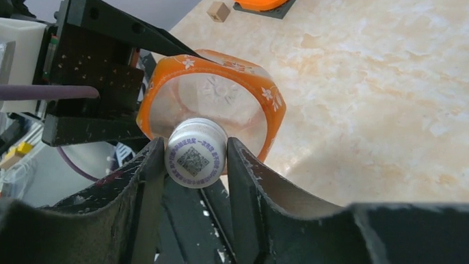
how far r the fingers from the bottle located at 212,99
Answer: About 0.044 m
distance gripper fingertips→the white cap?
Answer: About 0.014 m
